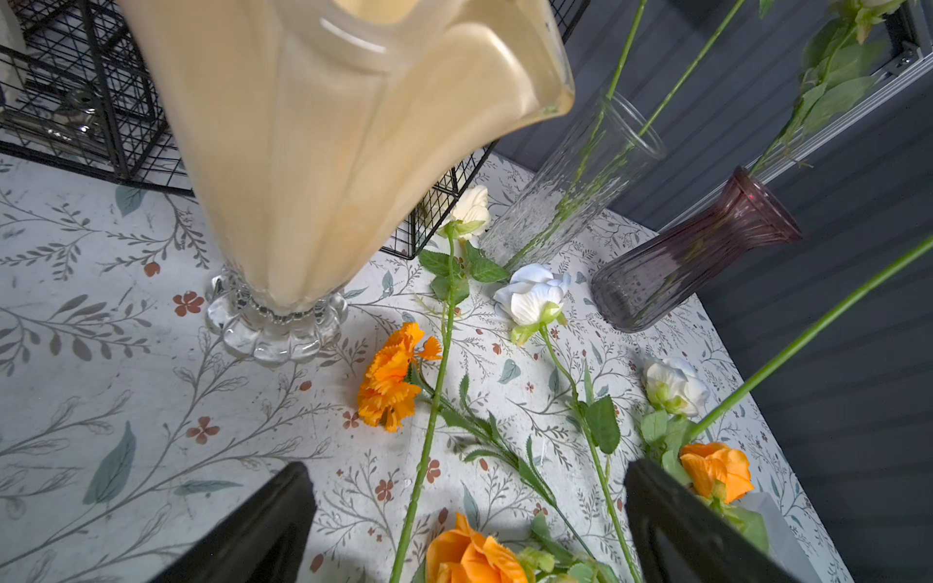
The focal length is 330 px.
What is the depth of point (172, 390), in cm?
19.0
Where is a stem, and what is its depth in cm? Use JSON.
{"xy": [448, 331], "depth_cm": 28.1}
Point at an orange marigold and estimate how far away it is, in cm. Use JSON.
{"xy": [387, 395], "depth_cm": 21.8}
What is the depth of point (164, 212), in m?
0.235
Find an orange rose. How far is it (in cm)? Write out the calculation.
Pixel: (714, 462)
Edge pixels: (693, 482), (745, 455)
Size in the image = sqrt((745 - 693)**2 + (482 - 455)**2) = 59 px
Real size ~ 6.1 cm
Depth = focal length * real size / size in the image = 330 * 6.1 / 59 = 34.1 cm
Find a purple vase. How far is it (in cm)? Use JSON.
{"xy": [643, 284], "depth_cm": 43.5}
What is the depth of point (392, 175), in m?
0.114
